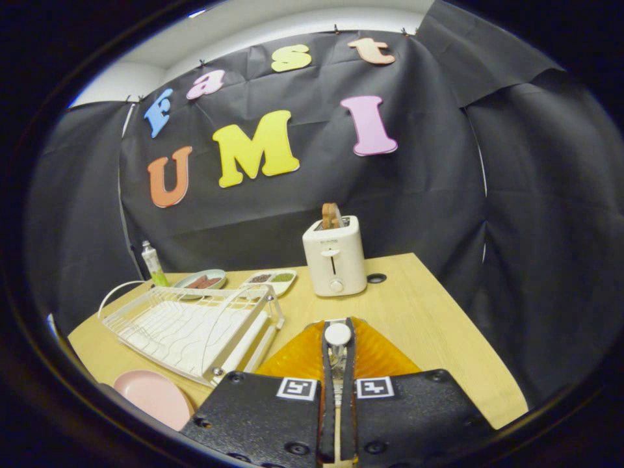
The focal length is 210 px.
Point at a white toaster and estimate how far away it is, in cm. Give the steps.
Location: (334, 252)
Opposite edges: (307, 261), (363, 252)
Size in the image = √((363 − 307)² + (261 − 252)²) = 57 px
True size ≈ 11.8 cm
Depth = focal length × true size / size in the image = 210 × 11.8 / 57 = 43.5 cm
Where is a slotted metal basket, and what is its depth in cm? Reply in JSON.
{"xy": [204, 330], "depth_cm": 32.3}
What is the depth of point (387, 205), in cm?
73.1
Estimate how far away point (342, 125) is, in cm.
66.4
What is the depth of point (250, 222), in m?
0.75
